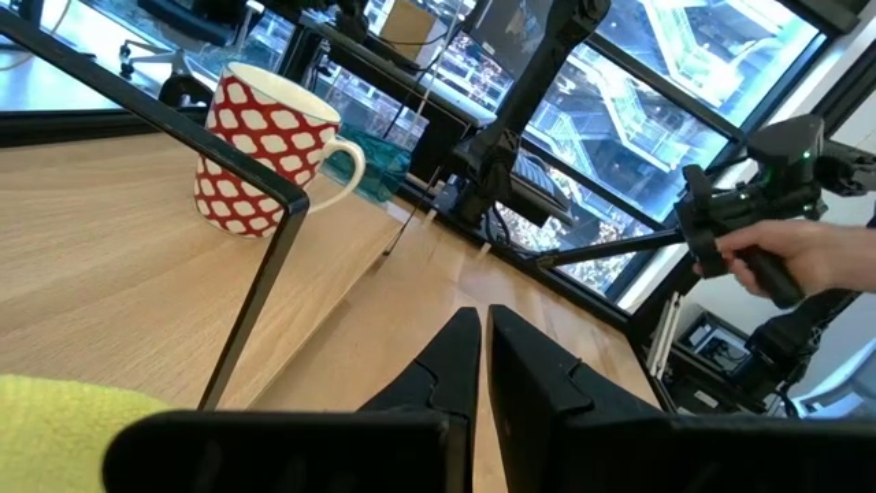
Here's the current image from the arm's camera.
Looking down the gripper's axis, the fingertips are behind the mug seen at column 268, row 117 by 18.1 centimeters.
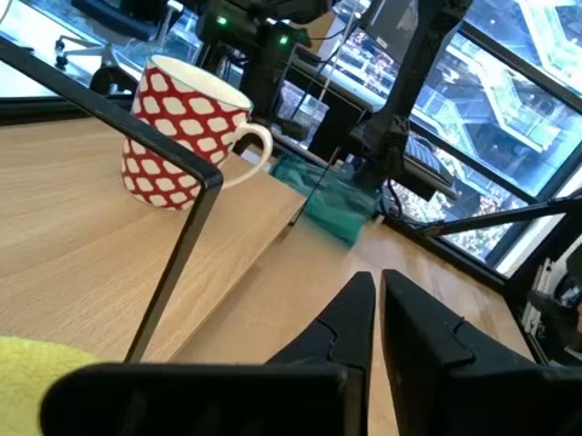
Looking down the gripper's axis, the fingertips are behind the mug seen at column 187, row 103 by 18.1 centimeters.
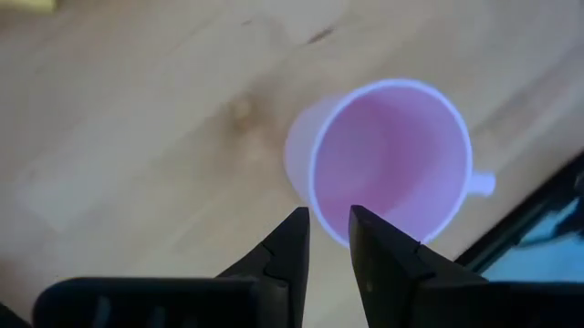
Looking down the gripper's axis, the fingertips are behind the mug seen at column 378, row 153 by 11.8 centimeters.
